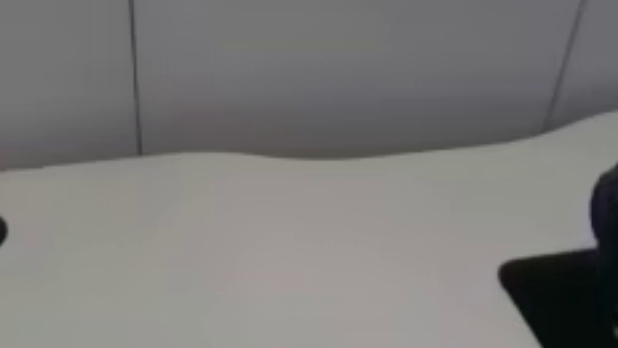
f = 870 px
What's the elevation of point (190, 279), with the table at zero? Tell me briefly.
Its height is 0 mm.

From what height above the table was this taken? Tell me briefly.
The camera is at 454 mm.

